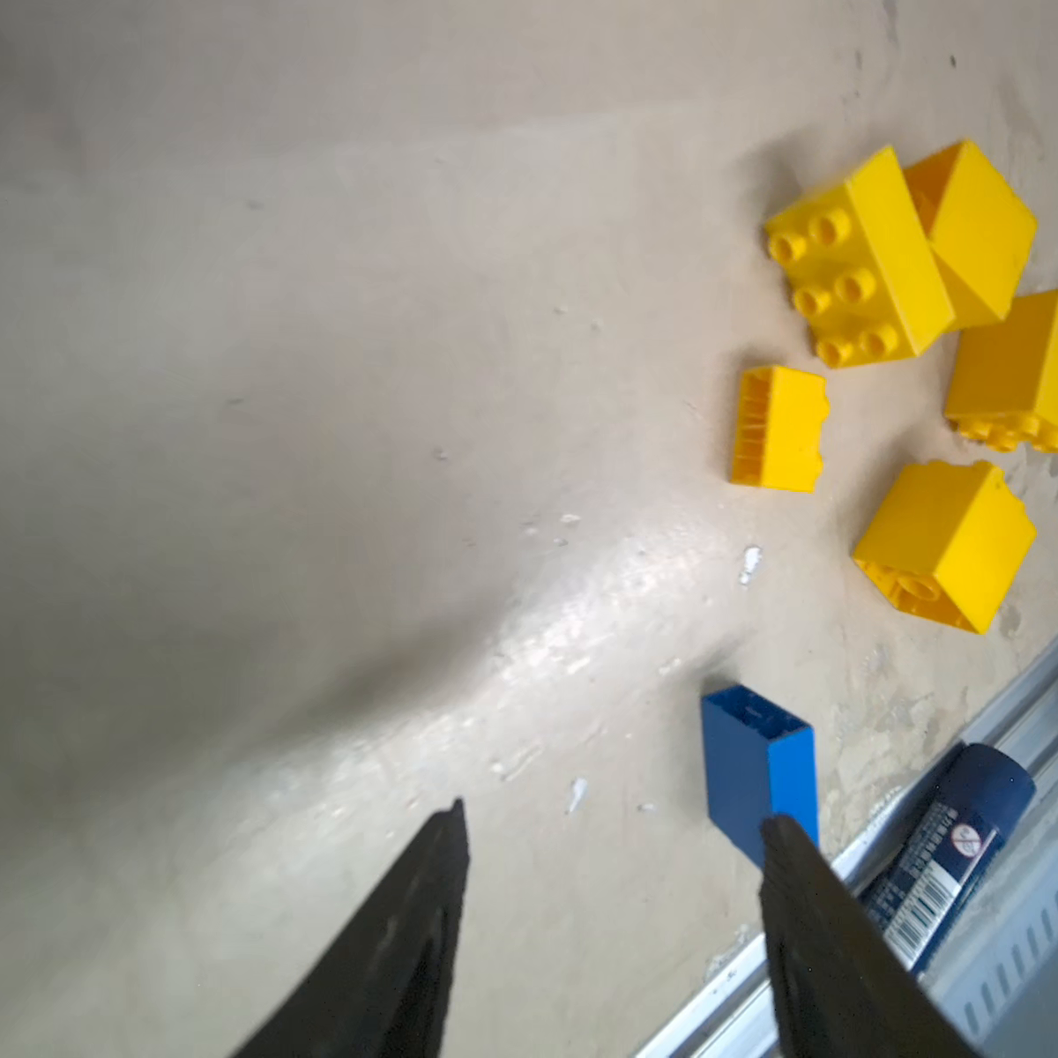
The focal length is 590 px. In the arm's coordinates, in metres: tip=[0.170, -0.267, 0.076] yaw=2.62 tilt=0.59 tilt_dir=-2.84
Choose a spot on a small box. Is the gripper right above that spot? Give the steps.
Small box: pixel (760, 743)
Spot straight below the gripper: (504, 711)
Gap right in the picture: about 0.061 m
Gap up in the picture: about -0.009 m
Picture right, in the arm's axes = (cos(yaw), sin(yaw)) = (cos(2.62), sin(2.62)) = (-0.867, 0.498)
Picture up, in the arm's axes = (-sin(yaw), cos(yaw)) = (-0.498, -0.867)
Move = gap right * picture right + gap up * picture up = 0.061 * (-0.867, 0.498) + (-0.009) * (-0.498, -0.867) = (-0.048, 0.038) m
Target = tip + move = (0.170, -0.267) + (-0.048, 0.038) = (0.122, -0.229) m
Length of the move = sqrt((-0.048)^2 + 0.038^2) = 0.061 m
Lined up (within 0.02 m)? 0.061 >= 0.02, so no
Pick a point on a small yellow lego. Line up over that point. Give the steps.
Small yellow lego: pixel (942, 548)
Spot straight below the gripper: (504, 711)
Gap right in the picture: about 0.124 m
Gap up in the picture: about 0.037 m
Picture right, in the arm's axes = (cos(yaw), sin(yaw)) = (cos(2.62), sin(2.62)) = (-0.867, 0.498)
Picture up, in the arm's axes = (-sin(yaw), cos(yaw)) = (-0.498, -0.867)
Move = gap right * picture right + gap up * picture up = 0.124 * (-0.867, 0.498) + 0.037 * (-0.498, -0.867) = (-0.126, 0.030) m
Target = tip + move = (0.170, -0.267) + (-0.126, 0.030) = (0.044, -0.237) m
Length of the move = sqrt((-0.126)^2 + 0.030^2) = 0.130 m
Already lined up (within 0.02 m)? 0.130 >= 0.02, so no
